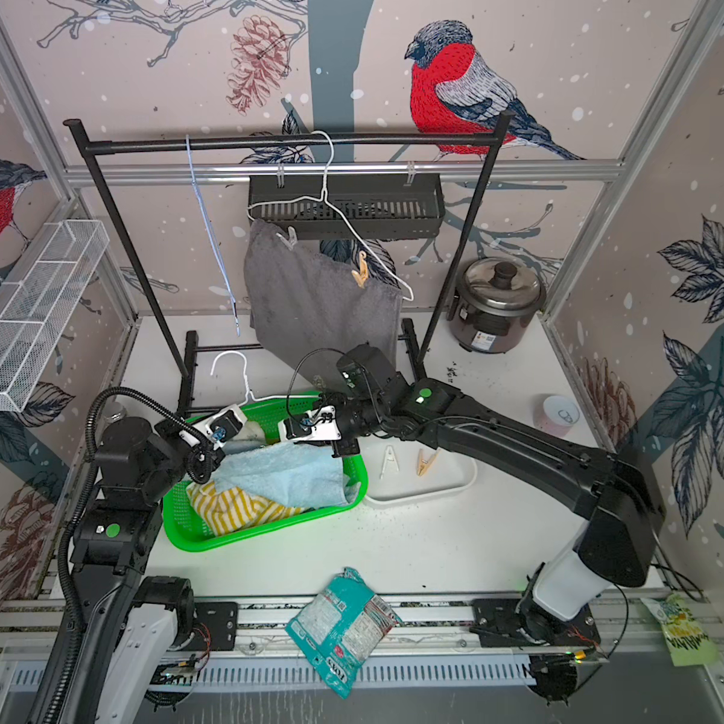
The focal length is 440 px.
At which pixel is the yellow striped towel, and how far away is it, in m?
(224, 508), 0.818 m
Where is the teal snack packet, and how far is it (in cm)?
(341, 628), 71.7 cm
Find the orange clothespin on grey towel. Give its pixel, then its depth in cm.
(361, 277), 75.5 cm
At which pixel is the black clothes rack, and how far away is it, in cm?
(491, 134), 66.6 cm
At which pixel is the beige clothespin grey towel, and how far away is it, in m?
(292, 241), 0.818 m
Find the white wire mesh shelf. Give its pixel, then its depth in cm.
(0, 368), 71.9 cm
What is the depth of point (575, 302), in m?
1.179
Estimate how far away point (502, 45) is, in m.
0.805
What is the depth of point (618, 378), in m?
0.980
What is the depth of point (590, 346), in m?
1.114
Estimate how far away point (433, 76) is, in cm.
84.1
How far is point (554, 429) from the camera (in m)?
0.953
